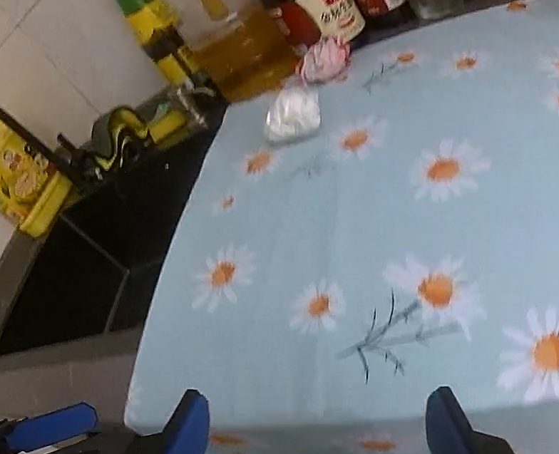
[request] The wad at (294,115) nearer to the lens than the wrapper at (324,57)? (Y/N)
[reply] Y
[request] Is pixel (306,252) set back farther from the camera than pixel (294,40)? (Y/N)
[reply] N
[request] Estimate the distance between the camera and pixel (544,440). Report lengths in mm.
[reply] 206 mm
[request] Please tell me the depth of pixel (53,27) as seen from the camera. Report lengths in mm.
[reply] 620 mm
[request] How far from the wad at (294,115) is the wrapper at (324,57) in mm?
[reply] 114 mm
[request] Which is the far one, pixel (78,275) or pixel (547,405)?
[reply] pixel (78,275)
